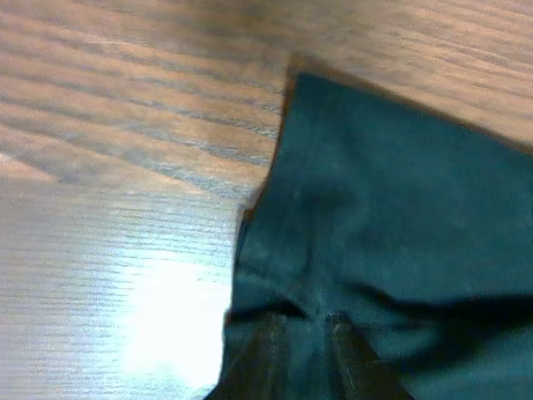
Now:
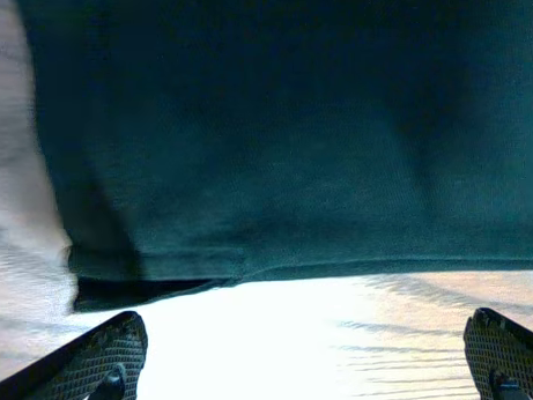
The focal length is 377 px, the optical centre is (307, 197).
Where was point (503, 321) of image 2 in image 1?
on the gripper
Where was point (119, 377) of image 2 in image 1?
on the gripper
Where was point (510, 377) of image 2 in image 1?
on the gripper
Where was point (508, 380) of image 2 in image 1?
on the gripper
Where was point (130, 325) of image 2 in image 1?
on the gripper
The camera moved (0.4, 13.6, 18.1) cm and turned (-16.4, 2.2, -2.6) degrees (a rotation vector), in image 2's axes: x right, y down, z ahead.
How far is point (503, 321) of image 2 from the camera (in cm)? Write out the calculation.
Same point in image 1: it moves with the camera, so can't triangulate
Depth by eye ≈ 8.1 cm
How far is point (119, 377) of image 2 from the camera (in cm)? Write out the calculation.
Same point in image 1: it moves with the camera, so can't triangulate
Depth by eye ≈ 8.3 cm
